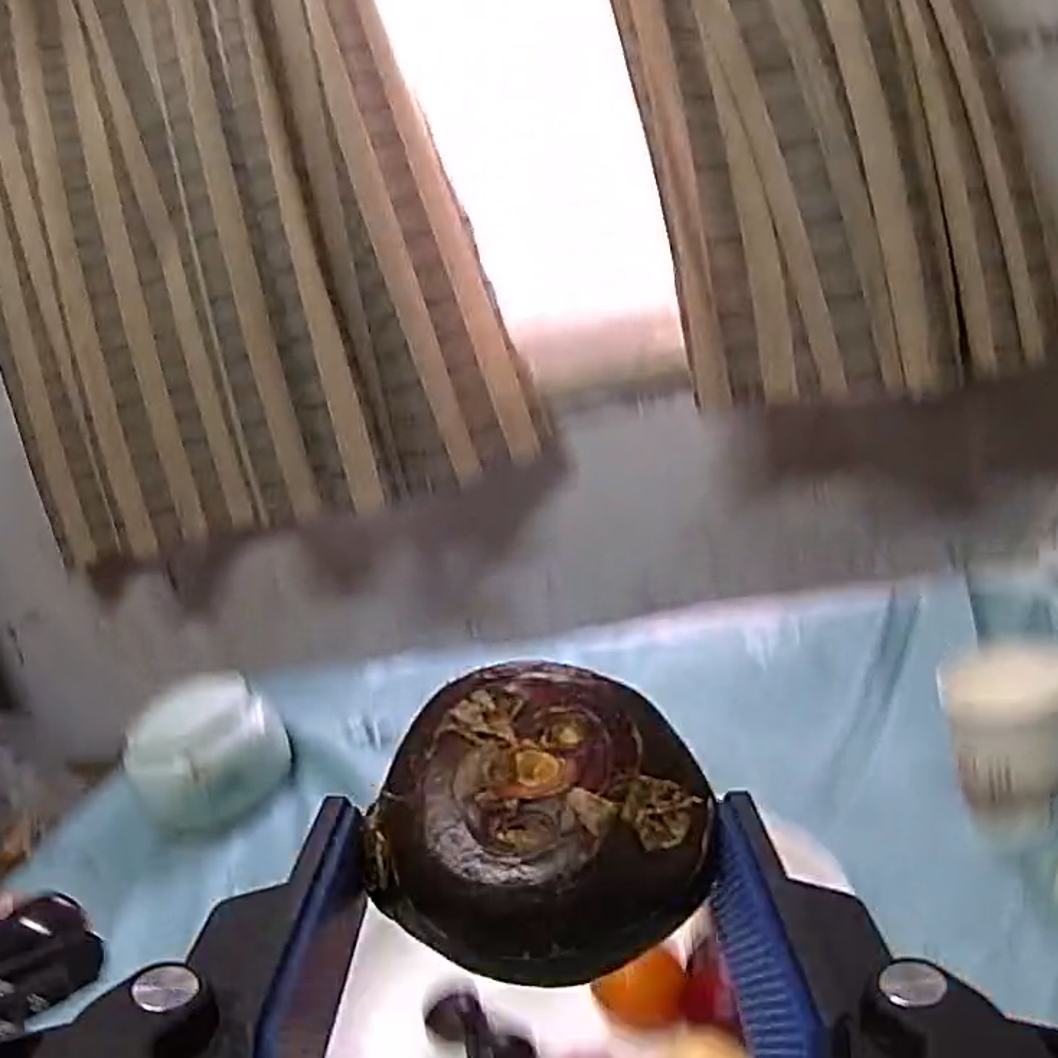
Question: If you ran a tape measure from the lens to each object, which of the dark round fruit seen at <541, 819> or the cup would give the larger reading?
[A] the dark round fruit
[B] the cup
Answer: B

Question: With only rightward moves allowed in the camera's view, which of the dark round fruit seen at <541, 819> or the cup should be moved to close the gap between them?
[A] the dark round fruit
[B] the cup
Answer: A

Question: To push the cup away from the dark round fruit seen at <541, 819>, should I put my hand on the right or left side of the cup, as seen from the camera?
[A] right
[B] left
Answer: B

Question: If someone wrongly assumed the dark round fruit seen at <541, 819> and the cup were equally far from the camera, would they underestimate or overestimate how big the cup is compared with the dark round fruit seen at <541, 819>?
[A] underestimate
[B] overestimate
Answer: A

